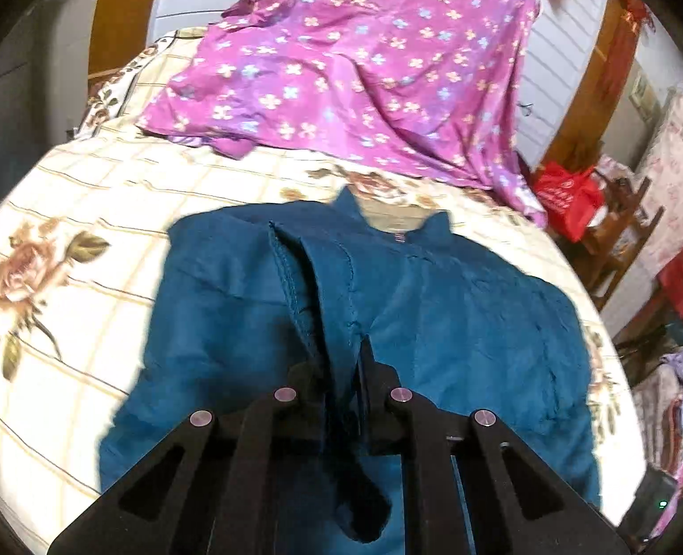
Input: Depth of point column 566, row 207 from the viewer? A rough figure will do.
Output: 85 cm.
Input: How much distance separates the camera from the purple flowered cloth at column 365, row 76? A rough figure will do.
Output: 64 cm.
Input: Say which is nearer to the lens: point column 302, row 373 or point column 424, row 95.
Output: Point column 302, row 373.
